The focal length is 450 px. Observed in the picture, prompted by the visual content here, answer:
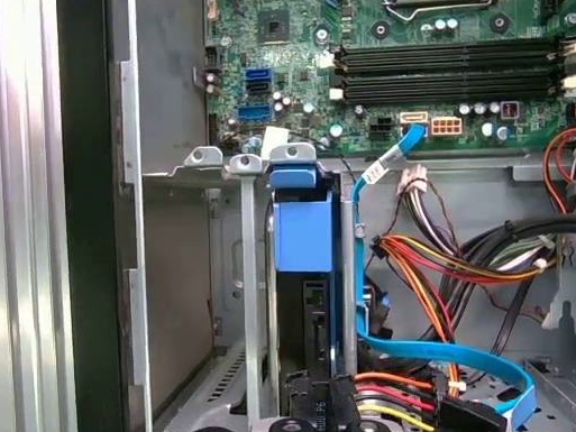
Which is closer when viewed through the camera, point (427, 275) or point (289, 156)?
point (289, 156)

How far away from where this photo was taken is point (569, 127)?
283mm

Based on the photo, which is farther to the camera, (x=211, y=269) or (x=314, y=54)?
(x=211, y=269)

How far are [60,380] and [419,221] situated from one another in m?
0.31

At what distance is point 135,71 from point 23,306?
0.28 metres

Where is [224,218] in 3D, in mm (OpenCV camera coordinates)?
(-48, 2, 332)

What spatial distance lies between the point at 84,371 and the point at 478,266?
0.649ft

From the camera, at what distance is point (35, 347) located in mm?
361

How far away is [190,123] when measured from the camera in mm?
291

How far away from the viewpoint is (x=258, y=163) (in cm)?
16.9

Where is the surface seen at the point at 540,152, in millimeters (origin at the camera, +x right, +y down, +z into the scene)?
(169, -43, 295)

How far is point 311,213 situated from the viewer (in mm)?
168

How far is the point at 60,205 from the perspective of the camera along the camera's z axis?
0.35 meters

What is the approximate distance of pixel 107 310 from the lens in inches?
6.38

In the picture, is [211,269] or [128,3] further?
[211,269]

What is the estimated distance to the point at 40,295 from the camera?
0.36 metres

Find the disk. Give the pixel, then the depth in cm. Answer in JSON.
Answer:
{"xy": [301, 238], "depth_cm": 16.9}

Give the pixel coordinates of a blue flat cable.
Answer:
[468, 359]

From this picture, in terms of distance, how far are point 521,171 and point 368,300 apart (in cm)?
13.4
